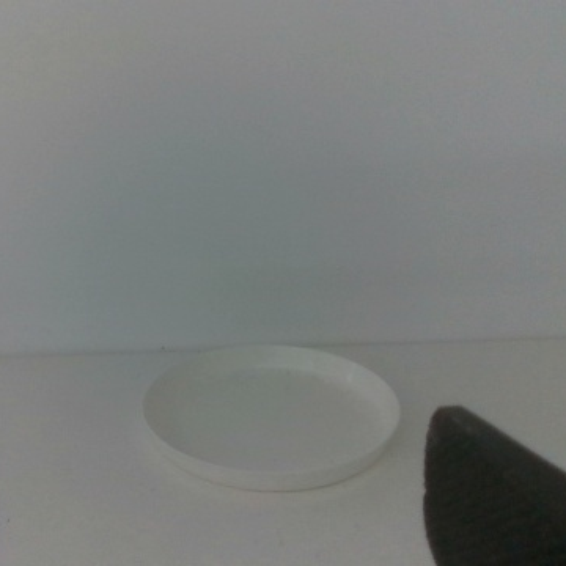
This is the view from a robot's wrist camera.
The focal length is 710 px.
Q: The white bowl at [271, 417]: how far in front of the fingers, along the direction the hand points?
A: In the pointing direction, the distance still to close between the jaws and the white bowl at [271, 417] is 363mm.
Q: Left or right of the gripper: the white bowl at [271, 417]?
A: Horizontally, the white bowl at [271, 417] is offset from the gripper to the right.
